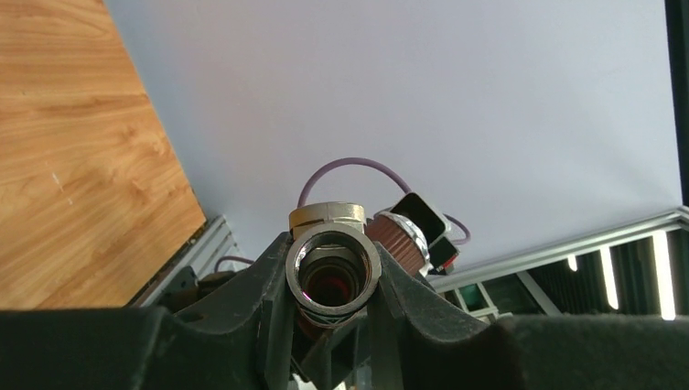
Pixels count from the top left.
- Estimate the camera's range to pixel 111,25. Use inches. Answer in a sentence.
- The camera sees pixel 111,25 at a depth of 26.0 in.
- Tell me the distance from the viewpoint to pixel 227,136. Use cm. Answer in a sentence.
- Pixel 227,136 appears at a camera distance of 80.2 cm.
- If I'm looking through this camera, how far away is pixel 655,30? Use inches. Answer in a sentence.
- Seen from the camera, pixel 655,30 lies at a depth of 28.3 in.
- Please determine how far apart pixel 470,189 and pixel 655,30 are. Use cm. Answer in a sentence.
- A string stretched from pixel 470,189 to pixel 655,30 would measure 42.6 cm.
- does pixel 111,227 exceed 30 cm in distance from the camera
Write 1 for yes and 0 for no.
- 1
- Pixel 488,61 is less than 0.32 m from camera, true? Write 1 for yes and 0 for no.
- 0
